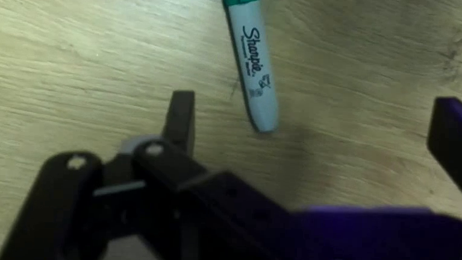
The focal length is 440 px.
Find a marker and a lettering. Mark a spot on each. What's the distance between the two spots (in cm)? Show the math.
Marker: pixel (247, 26), depth ≈ 29.0 cm
Lettering: pixel (252, 50), depth ≈ 29.2 cm
Gap in the image plane ≈ 1.6 cm
Depth gap = 29.2 − 29.0 = 0.2 cm
Distance = √(gap in the image plane² + depth gap²) = √(1.6² + 0.2²) = 1.6 cm
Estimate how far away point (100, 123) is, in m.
0.300
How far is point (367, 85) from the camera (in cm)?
32.2
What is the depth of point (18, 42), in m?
0.285
